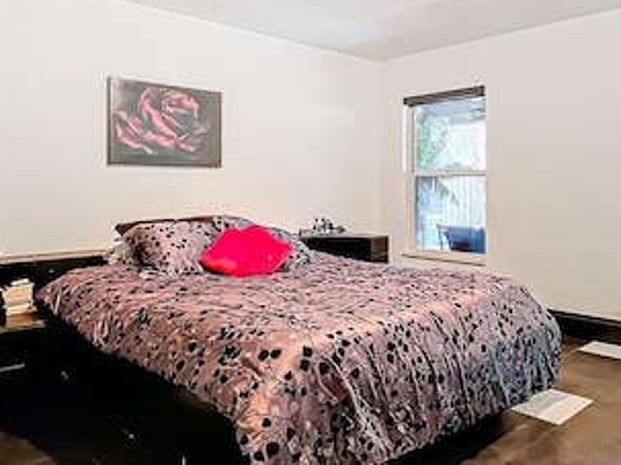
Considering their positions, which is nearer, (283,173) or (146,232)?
(146,232)

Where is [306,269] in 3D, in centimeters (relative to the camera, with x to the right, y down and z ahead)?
(-2, 21, 344)

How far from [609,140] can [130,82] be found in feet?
11.1

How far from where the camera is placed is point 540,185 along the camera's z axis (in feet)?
14.1

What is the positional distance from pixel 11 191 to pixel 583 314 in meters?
3.97

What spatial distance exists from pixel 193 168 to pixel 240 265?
3.76 ft

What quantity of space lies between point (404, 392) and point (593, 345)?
8.22ft

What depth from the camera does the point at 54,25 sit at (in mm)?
3388

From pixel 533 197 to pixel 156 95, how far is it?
2.96 meters

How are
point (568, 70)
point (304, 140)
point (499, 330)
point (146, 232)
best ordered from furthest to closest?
point (304, 140)
point (568, 70)
point (146, 232)
point (499, 330)

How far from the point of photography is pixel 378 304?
2392 millimetres

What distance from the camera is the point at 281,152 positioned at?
4.67 m

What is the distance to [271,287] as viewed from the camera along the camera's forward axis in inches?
113

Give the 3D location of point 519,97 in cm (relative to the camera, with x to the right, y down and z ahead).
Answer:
(168, -110, 435)

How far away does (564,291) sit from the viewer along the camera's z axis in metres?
4.22

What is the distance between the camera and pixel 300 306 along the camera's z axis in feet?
7.83

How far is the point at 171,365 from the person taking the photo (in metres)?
2.06

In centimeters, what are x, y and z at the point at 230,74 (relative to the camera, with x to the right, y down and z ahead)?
(-62, -125, 427)

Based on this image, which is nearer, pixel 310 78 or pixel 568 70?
pixel 568 70

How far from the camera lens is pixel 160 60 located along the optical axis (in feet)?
12.7

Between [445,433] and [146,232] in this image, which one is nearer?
[445,433]

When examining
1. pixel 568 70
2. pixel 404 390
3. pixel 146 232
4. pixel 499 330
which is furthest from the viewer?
pixel 568 70

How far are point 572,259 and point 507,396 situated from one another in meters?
2.01
